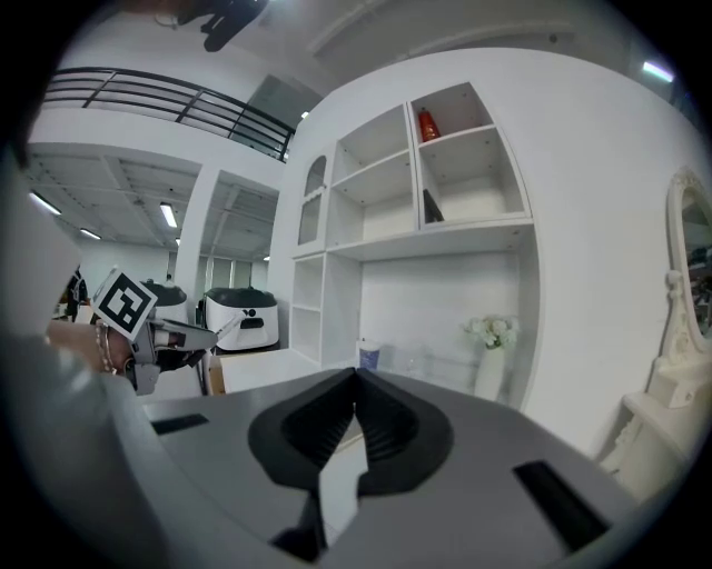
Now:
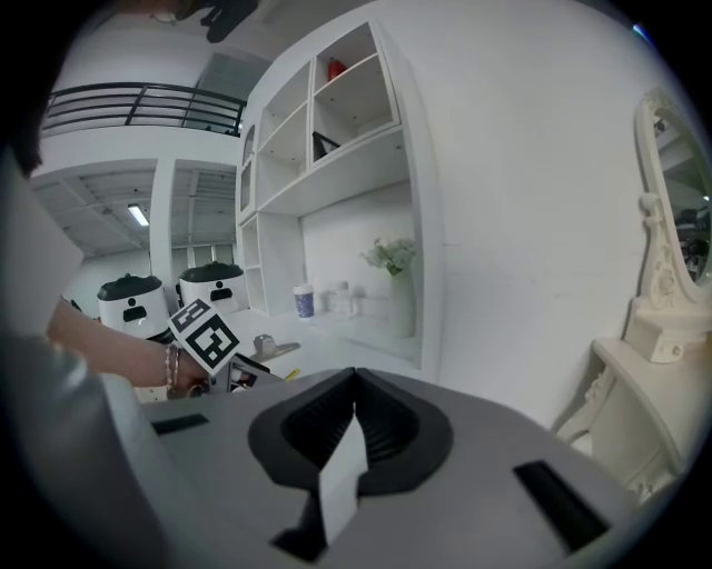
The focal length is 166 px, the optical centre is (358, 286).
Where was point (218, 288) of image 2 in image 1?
[250, 316]
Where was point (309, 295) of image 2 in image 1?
[377, 352]
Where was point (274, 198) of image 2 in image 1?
[358, 244]
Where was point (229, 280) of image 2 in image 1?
[263, 310]
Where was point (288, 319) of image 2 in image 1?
hidden
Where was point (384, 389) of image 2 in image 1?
on the gripper
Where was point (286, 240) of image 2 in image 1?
[347, 285]
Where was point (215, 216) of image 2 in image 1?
[243, 233]
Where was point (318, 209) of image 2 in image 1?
[386, 259]
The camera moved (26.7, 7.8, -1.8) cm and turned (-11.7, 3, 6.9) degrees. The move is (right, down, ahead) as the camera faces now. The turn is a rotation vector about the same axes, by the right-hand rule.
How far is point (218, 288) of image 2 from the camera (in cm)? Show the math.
Match in image 1: (250, 316)
Lens distortion: too large to triangulate
Depth by eye ≈ 103.9 cm
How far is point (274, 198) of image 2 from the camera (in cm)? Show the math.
Match in image 1: (358, 244)
Lens distortion: too large to triangulate
Depth by eye ≈ 55.7 cm
